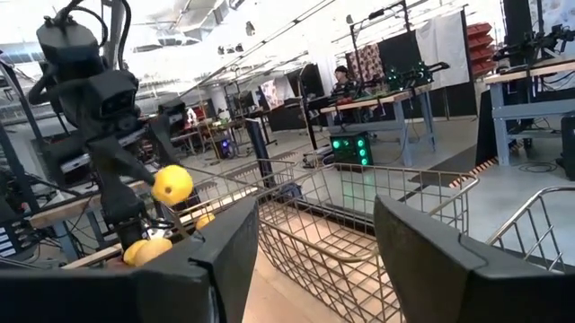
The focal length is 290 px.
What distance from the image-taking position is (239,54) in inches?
226.94

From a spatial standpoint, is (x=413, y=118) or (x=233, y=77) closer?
(x=413, y=118)

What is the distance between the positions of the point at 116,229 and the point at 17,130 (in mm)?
4001

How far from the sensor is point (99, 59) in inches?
15.24

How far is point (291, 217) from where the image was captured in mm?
675

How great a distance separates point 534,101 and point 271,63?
4.208 m

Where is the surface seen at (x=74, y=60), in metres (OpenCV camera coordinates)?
(-0.269, -0.128, 0.366)

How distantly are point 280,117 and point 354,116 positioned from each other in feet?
5.998

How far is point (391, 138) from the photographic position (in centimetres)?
478.8

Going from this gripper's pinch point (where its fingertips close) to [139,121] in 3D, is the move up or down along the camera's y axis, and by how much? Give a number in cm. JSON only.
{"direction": "up", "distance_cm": 7.4}

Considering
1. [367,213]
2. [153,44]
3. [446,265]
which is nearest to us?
[446,265]

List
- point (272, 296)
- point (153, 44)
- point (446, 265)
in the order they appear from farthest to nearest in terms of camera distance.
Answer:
point (153, 44) > point (272, 296) > point (446, 265)

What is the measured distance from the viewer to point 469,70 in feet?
14.200

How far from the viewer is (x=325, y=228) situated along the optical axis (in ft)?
1.934

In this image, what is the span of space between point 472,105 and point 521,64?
1.400m

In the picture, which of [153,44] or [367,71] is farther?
[153,44]

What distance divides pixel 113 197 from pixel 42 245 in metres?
1.871

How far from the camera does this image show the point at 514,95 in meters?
3.274

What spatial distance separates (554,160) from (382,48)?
2.519 metres

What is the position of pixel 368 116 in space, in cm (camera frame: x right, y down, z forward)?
(121.9, -67.3, 432.8)

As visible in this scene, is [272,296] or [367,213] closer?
[272,296]

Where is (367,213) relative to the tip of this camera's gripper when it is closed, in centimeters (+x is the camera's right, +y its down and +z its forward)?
(14.8, 8.2, 45.9)

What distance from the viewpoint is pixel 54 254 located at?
1.886 metres

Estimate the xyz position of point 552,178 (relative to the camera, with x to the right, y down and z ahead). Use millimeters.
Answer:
(2501, 166, 2723)

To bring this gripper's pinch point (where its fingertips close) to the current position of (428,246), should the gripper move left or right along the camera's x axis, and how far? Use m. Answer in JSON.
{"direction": "right", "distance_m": 0.024}

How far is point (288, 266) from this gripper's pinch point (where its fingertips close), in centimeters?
40.3

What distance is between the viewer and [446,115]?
4.926 metres
